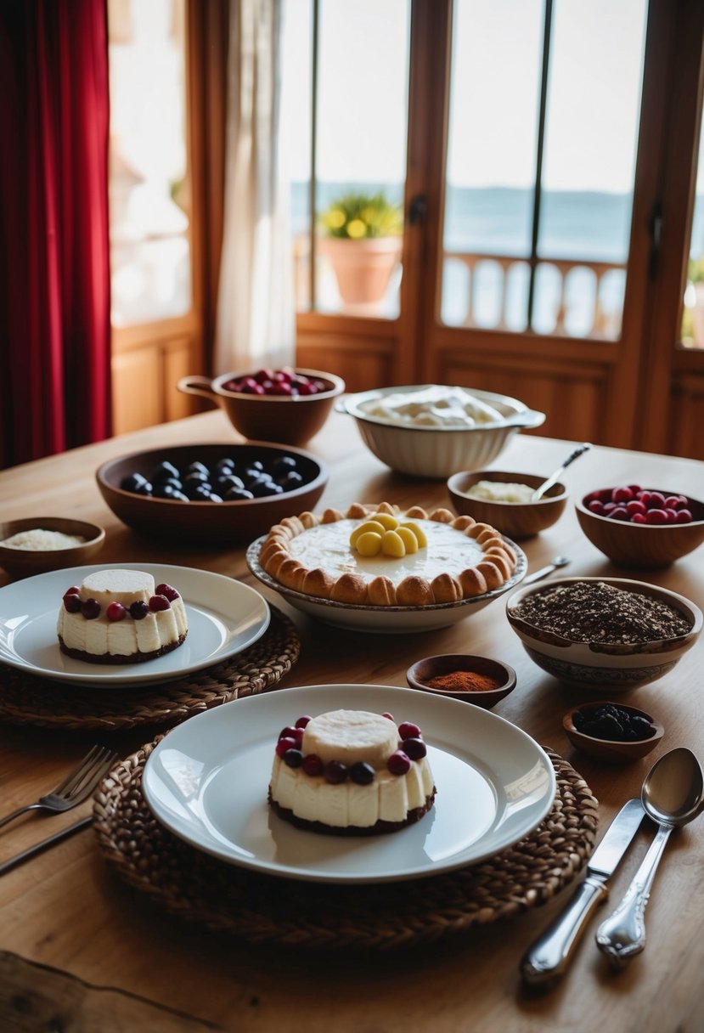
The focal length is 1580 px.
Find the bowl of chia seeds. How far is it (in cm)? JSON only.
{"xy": [603, 629], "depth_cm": 127.1}
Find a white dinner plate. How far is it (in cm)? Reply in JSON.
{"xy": [260, 840], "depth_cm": 103.0}
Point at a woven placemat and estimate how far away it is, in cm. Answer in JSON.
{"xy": [338, 902], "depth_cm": 100.5}
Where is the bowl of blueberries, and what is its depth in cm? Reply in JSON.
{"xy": [211, 491], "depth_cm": 163.2}
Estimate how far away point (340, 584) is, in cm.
134.9
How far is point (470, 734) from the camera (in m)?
1.146
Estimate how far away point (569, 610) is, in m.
1.303
